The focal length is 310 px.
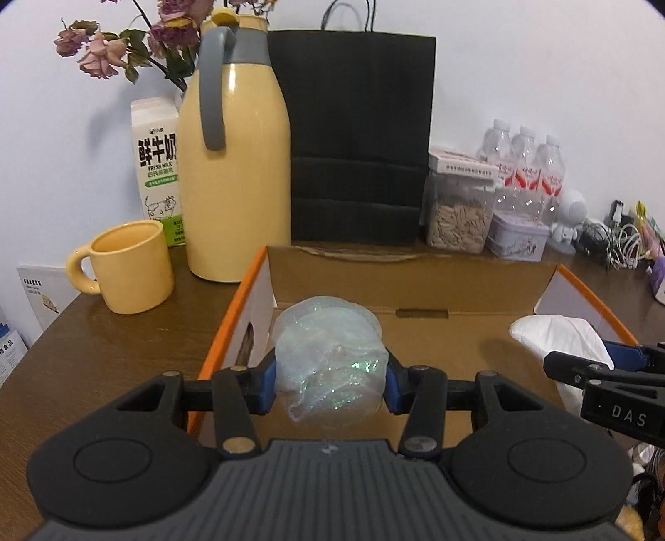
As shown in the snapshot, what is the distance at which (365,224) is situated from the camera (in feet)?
1.51

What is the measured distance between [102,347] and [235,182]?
0.717ft

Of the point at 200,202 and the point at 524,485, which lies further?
the point at 200,202

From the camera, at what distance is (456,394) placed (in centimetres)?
9.5

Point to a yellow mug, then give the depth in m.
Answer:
[129,266], 0.268 m

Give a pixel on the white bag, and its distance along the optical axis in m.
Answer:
(557, 333), 0.180 m

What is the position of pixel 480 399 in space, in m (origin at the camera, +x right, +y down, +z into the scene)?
(0.046, 0.037, 0.082)

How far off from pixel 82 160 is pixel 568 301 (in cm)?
92.6

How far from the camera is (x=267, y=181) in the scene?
320mm

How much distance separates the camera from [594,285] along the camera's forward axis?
0.40 meters

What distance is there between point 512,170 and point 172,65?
0.59m

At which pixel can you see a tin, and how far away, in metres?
(518,239), 0.440 metres

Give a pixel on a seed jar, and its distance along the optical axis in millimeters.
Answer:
(457,217), 437 millimeters

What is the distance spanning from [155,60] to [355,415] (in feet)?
1.72

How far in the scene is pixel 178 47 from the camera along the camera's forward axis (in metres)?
0.28

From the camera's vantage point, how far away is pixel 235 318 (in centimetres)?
19.0

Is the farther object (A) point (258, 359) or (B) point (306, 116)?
(B) point (306, 116)

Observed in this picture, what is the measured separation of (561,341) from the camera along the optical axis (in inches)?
6.74

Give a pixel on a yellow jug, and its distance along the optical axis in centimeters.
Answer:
[237,167], 29.2 centimeters

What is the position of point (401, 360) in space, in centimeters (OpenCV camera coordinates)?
(6.1, 7.1, 26.0)

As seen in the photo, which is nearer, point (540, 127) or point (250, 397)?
point (250, 397)

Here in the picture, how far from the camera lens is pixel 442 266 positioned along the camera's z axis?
0.944 feet

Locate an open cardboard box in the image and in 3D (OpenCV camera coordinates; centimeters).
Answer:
(437, 333), at (10.4, 5.4, 28.9)
